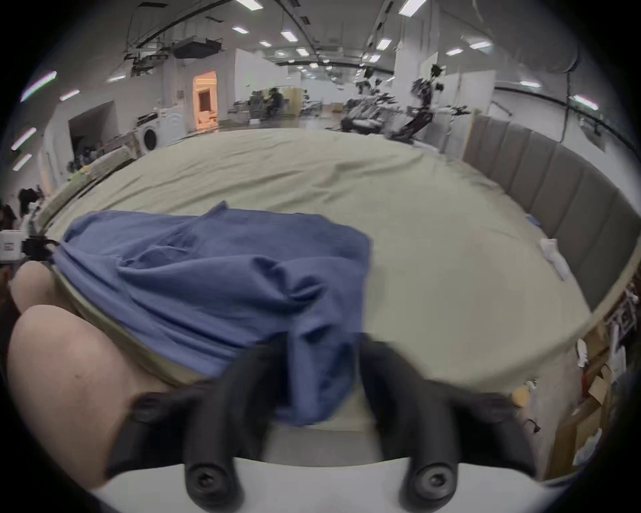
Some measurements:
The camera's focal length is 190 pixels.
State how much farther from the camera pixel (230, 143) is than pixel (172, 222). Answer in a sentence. Taking pixel (172, 222) as the reference, pixel (230, 143) is farther away by 38.7 cm.
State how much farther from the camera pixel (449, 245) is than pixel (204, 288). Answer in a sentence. Taking pixel (204, 288) as the reference, pixel (449, 245) is farther away by 11.8 cm.
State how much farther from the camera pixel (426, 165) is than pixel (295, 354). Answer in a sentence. Taking pixel (295, 354) as the reference, pixel (426, 165) is farther away by 46.5 cm.
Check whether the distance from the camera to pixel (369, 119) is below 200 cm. nope
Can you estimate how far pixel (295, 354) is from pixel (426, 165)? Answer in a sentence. A straight line from pixel (426, 165) to pixel (295, 354) would be 71.2 cm long.
